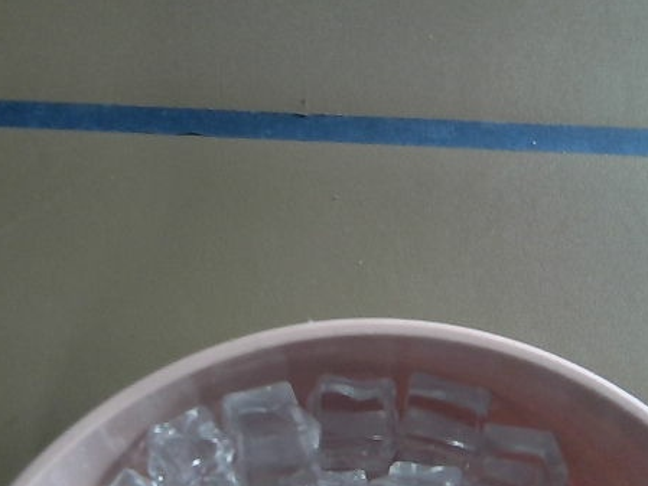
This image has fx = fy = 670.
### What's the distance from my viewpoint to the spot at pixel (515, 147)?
0.250m

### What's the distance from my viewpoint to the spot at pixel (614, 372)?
0.242m

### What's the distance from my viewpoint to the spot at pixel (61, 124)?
0.246m

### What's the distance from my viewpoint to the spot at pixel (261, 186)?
0.245m

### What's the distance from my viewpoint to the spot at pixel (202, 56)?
0.250m

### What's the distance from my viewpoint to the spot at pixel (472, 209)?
0.247m

